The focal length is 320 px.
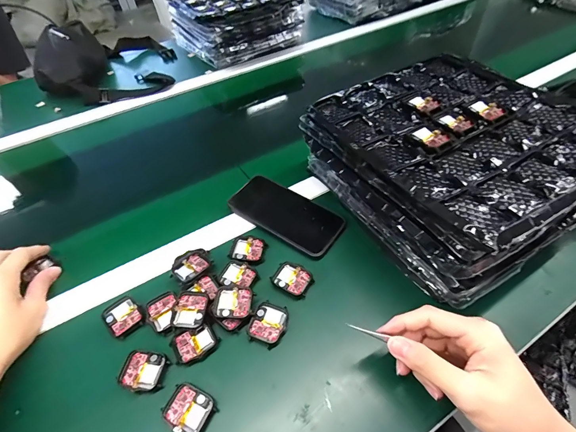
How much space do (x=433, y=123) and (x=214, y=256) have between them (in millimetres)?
317

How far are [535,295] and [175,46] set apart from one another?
0.99 m

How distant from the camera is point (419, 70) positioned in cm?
48.4

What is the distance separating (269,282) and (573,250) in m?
0.38

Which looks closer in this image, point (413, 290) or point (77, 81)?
point (413, 290)

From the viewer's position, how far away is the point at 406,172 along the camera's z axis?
33.4cm

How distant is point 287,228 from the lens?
0.43 metres

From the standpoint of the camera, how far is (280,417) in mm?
303

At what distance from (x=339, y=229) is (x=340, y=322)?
0.12m

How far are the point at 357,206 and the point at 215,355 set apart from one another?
24.8 centimetres

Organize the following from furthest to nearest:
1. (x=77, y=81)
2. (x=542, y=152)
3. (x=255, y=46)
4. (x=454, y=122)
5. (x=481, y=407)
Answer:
(x=255, y=46)
(x=77, y=81)
(x=454, y=122)
(x=542, y=152)
(x=481, y=407)

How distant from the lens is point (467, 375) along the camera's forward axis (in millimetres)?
253

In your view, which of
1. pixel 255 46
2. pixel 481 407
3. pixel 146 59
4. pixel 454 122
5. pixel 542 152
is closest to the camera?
pixel 481 407

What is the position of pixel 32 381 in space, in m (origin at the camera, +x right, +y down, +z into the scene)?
(-0.270, 0.175, 0.336)

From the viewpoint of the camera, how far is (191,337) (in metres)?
0.35

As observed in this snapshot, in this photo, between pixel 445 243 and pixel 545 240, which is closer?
pixel 445 243

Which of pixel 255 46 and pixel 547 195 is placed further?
pixel 255 46

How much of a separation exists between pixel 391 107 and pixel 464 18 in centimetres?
112.4

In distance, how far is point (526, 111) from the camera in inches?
15.04

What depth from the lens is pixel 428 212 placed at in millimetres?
298

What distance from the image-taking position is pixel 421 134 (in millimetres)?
373

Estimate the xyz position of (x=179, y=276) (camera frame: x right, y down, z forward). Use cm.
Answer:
(-13.1, 7.2, 38.3)

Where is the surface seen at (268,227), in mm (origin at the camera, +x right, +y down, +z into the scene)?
(-26, 16, 433)
